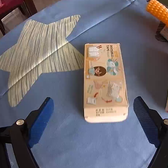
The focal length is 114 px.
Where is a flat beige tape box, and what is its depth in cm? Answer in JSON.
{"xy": [104, 81], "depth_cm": 14.8}
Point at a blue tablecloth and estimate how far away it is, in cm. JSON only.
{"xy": [111, 25], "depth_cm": 21.6}
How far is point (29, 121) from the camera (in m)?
0.07
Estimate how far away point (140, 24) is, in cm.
21.6
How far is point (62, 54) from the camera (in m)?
0.19
